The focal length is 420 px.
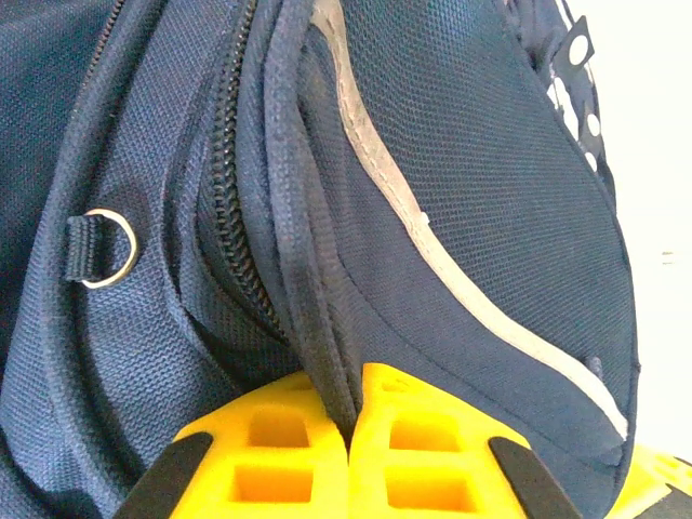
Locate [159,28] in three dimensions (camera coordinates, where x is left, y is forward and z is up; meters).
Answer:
(0.034, 0.077, 0.042)

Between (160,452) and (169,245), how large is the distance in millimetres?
37

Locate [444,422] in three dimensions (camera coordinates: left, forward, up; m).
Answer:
(-0.016, 0.068, -0.027)

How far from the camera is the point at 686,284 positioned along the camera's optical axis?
2.416 ft

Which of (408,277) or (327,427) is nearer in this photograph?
(327,427)

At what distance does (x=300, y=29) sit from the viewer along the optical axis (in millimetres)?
73

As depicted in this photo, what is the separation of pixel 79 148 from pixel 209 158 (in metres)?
0.02

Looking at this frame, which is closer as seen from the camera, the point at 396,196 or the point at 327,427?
the point at 327,427

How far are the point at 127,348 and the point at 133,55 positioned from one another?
5.3 cm

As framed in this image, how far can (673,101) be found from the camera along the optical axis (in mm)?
515

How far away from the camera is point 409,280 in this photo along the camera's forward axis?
0.11 meters

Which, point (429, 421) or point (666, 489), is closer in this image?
point (429, 421)

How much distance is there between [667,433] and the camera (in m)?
0.67

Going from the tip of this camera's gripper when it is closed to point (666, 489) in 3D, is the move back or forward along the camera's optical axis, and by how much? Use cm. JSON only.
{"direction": "forward", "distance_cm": 9.0}

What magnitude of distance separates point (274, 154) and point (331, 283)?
0.91 inches

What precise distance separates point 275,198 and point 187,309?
0.03 metres

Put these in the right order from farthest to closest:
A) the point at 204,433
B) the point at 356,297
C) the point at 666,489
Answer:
the point at 666,489, the point at 356,297, the point at 204,433

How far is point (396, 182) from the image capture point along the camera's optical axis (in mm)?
103

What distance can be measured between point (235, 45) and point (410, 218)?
0.06m

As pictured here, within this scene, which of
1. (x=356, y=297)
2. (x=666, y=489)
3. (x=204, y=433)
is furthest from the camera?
(x=666, y=489)

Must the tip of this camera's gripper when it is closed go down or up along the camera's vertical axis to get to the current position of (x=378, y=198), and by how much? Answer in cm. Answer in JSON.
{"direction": "up", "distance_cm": 4.3}

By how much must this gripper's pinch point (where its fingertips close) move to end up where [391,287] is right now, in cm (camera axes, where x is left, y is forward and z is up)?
(-1.0, 0.7, 2.3)

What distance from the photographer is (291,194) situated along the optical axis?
2.63 inches

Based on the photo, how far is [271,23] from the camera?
7.2 centimetres

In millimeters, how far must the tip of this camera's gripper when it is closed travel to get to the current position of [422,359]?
27

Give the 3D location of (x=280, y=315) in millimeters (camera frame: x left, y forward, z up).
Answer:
(11, 70, -10)

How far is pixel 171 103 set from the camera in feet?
0.24
